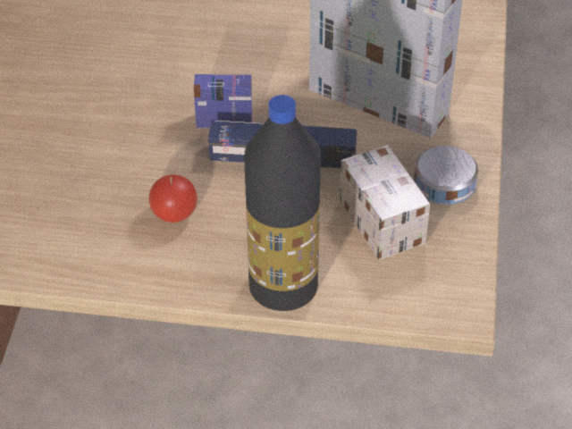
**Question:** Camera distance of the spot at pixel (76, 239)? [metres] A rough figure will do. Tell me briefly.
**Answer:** Roughly 1.8 meters.

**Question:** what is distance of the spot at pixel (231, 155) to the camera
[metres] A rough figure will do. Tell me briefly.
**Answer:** Around 1.8 meters.

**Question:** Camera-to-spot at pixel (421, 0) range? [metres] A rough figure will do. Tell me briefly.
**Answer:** About 1.7 meters from the camera.

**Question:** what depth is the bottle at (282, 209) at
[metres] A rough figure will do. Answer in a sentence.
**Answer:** That's 1.5 meters.

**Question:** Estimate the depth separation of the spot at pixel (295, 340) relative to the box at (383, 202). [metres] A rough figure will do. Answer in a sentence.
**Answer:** Depth difference is 0.9 meters.

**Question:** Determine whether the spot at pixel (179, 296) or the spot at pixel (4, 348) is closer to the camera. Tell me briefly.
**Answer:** The spot at pixel (179, 296), by the look of it.

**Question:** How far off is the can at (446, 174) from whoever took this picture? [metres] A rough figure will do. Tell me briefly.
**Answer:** 1.8 meters from the camera.

